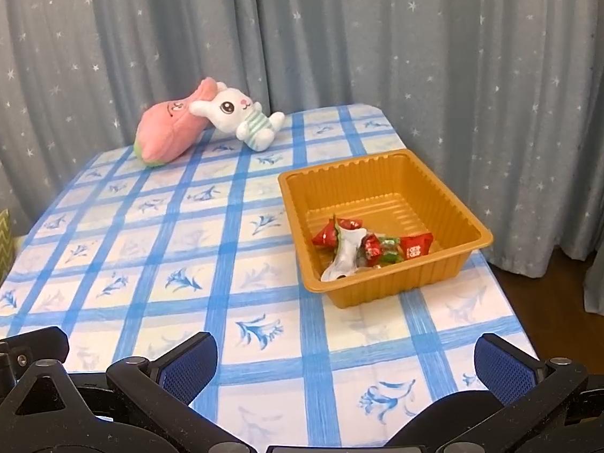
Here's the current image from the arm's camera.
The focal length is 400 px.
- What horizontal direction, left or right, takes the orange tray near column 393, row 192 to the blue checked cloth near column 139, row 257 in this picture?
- left
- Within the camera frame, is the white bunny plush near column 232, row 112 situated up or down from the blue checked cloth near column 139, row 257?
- up
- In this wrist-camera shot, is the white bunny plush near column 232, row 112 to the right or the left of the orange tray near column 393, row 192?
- left
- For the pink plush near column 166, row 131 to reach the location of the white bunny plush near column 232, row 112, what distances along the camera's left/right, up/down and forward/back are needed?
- 149 mm to the right, 28 mm up, 8 mm back
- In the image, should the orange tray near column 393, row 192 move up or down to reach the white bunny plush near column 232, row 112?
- up
